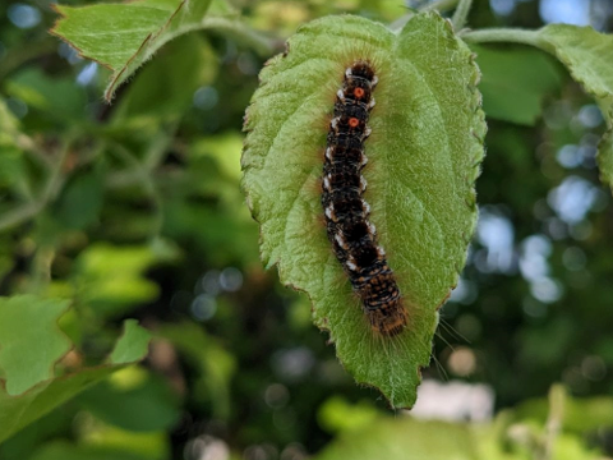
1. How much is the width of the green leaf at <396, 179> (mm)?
Approximately 28 mm.
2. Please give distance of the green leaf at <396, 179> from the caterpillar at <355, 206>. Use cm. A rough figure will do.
My estimate is 1 cm.
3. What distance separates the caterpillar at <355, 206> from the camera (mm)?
Somewhere near 158 mm.
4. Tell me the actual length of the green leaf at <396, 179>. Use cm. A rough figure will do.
About 5 cm.
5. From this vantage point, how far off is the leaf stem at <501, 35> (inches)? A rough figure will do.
It's 6 in away.
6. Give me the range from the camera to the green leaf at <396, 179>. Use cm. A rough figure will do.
Approximately 15 cm.
